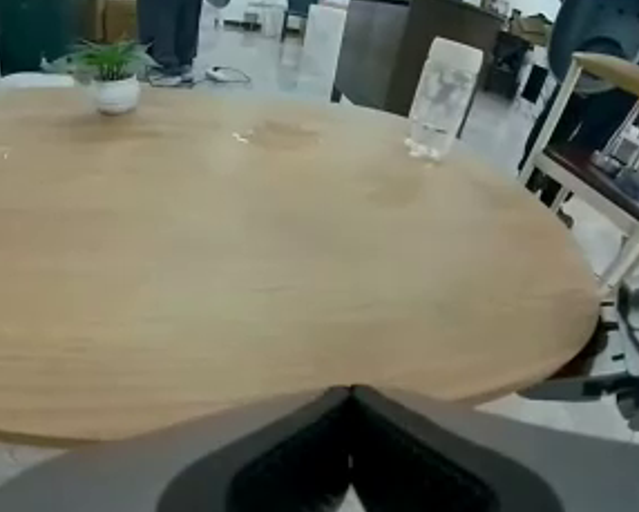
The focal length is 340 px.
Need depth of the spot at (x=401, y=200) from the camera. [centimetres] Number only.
31.6
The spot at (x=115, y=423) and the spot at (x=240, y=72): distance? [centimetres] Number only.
269.9
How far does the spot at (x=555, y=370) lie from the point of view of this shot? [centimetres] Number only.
18.7
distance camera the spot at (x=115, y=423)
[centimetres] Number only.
13.2
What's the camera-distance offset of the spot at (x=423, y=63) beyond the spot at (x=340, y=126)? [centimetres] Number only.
79.9
